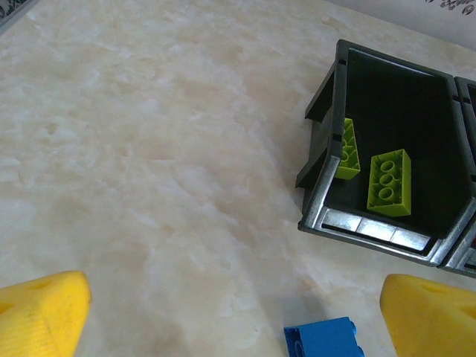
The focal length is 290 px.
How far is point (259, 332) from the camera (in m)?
0.217
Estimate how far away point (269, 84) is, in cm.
34.6
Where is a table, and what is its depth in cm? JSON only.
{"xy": [149, 149], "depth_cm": 27.6}
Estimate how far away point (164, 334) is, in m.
0.205
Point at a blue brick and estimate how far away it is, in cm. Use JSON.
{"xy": [321, 339], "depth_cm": 19.3}
